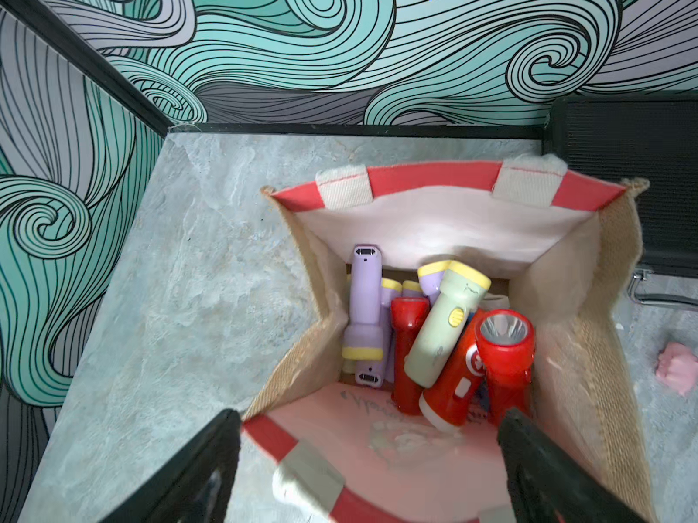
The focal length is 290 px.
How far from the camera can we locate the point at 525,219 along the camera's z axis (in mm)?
223

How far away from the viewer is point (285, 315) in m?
0.449

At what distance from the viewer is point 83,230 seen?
54.4 cm

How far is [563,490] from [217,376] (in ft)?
1.537

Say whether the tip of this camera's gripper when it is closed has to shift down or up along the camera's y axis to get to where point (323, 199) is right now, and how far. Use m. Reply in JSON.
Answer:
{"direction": "up", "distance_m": 0.094}

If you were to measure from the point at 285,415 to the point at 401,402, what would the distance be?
6.02 inches

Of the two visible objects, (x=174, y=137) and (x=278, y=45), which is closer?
(x=278, y=45)

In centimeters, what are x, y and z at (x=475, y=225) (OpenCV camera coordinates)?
(11.5, -3.1, 26.1)

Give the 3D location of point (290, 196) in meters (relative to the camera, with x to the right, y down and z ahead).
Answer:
(-0.044, -0.047, 0.228)

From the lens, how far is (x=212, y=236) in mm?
520

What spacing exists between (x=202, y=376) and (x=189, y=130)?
0.458 m

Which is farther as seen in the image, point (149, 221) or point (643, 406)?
point (149, 221)

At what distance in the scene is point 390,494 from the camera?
0.183 metres

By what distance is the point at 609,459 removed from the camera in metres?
0.145

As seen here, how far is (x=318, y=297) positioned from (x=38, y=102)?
22.57 inches

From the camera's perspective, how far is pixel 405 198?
0.779ft

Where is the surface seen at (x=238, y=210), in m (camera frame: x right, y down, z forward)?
(-0.191, -0.084, 0.523)

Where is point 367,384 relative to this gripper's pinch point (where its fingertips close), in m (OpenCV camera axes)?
(0.019, 0.087, 0.256)

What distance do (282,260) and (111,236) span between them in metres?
0.371

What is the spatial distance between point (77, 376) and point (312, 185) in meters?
0.557

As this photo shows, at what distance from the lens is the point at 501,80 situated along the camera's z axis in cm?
41.5

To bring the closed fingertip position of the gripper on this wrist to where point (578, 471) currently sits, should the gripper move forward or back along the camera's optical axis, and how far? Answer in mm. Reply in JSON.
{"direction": "back", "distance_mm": 30}

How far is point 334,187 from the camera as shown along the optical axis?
0.726ft

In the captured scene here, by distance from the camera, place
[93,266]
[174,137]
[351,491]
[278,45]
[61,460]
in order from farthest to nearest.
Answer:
1. [174,137]
2. [93,266]
3. [61,460]
4. [278,45]
5. [351,491]

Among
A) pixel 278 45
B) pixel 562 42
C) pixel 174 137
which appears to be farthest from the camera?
pixel 174 137

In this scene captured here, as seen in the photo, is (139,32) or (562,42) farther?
(139,32)

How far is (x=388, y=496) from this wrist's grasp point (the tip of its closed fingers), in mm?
123
